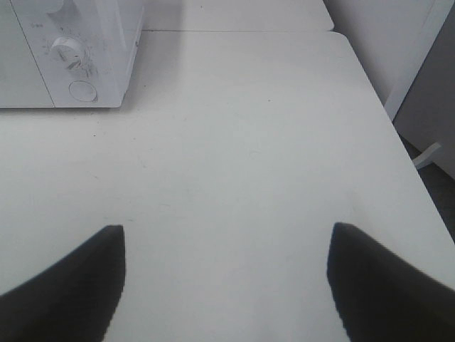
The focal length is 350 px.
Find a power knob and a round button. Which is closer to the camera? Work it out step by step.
Power knob: at (68, 50), depth ≈ 42.5 cm
Round button: at (82, 90), depth ≈ 48.9 cm
Comparison: 42.5 < 48.9
Closer: power knob
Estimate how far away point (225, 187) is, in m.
0.442
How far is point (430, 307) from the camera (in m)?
0.071
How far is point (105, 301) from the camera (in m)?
0.101
